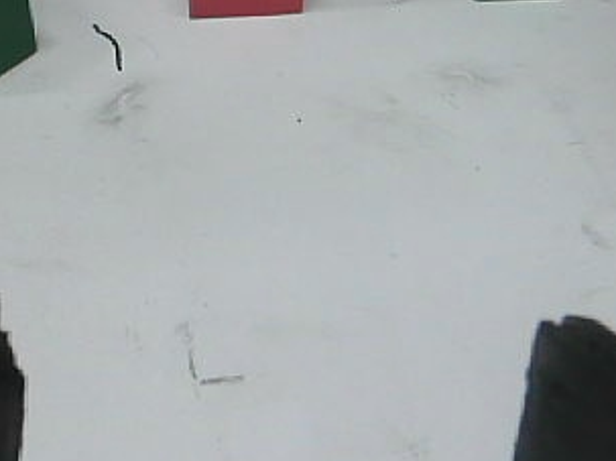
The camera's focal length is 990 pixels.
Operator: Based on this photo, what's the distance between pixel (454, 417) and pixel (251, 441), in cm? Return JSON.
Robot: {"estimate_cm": 7.9}
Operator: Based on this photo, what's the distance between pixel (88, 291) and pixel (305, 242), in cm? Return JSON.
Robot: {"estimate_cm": 9.4}
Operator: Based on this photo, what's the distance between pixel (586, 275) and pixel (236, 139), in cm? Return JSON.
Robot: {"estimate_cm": 16.8}
